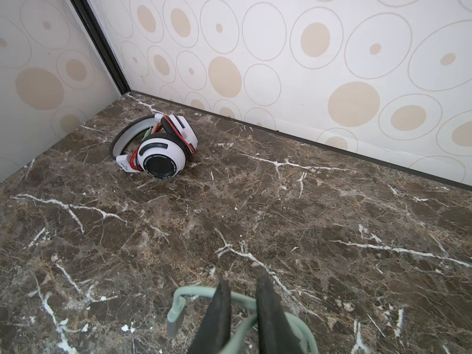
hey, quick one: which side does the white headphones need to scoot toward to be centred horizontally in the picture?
right
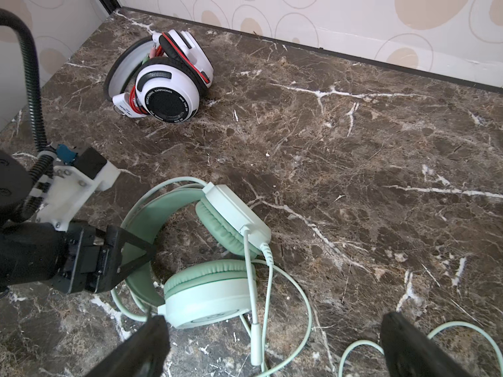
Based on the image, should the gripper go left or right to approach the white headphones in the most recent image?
left
